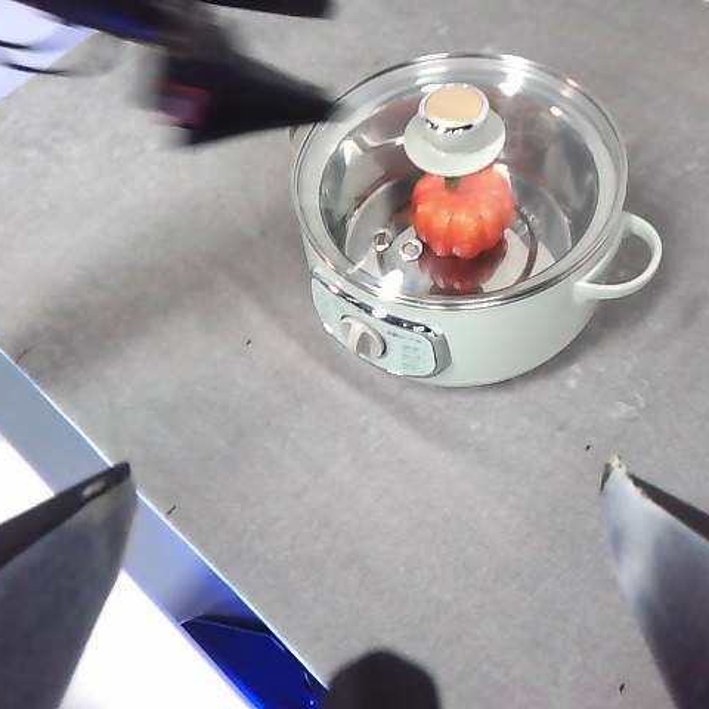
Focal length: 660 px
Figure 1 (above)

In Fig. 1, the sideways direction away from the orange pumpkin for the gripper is left.
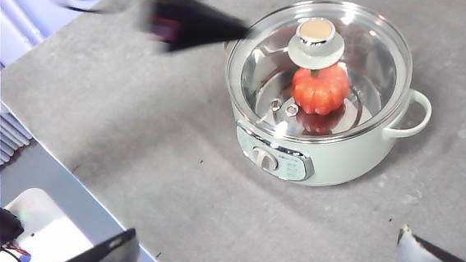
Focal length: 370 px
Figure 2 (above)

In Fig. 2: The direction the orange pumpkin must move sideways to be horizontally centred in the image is left.
